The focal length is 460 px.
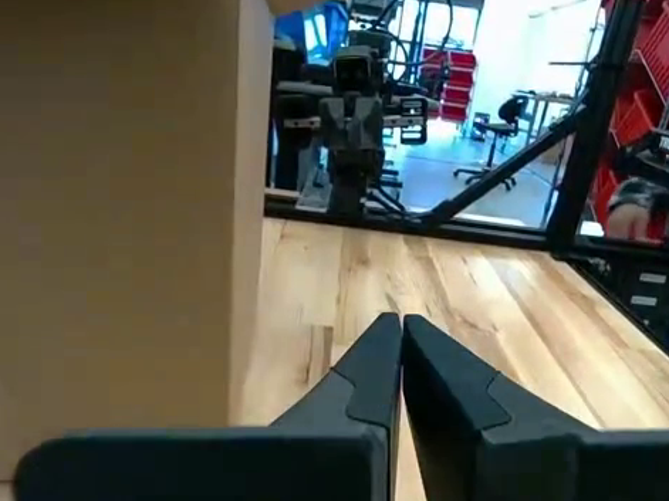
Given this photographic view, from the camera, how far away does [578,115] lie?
0.682m

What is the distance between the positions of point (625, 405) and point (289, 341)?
1.033 feet

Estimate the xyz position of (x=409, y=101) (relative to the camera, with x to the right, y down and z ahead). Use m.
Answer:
(0.096, -0.189, 0.580)

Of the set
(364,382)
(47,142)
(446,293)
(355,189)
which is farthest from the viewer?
(355,189)

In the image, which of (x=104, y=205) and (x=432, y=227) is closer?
(x=104, y=205)

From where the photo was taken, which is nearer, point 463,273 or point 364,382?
point 364,382

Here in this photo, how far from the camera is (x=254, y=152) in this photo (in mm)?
293

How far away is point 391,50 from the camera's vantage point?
69.8 centimetres

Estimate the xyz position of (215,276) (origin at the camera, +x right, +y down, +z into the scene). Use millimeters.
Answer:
(-60, 13, 238)

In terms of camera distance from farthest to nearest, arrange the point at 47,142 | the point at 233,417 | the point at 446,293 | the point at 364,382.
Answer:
the point at 446,293 > the point at 233,417 > the point at 47,142 > the point at 364,382

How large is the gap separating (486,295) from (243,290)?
0.387 meters

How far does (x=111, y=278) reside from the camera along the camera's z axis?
0.758 ft

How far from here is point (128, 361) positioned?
0.250 meters

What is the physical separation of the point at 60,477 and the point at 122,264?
21.0cm

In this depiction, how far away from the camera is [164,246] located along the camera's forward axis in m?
0.228

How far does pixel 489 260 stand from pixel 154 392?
0.571 m

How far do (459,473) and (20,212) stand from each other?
0.223m

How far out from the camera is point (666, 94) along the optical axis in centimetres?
145.3

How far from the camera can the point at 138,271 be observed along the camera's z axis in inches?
9.11

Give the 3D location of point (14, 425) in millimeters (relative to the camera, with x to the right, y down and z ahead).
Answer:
(-173, 95, 257)

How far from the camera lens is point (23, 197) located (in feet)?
0.693

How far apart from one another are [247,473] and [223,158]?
19.6 centimetres

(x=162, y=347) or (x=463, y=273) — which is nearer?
(x=162, y=347)
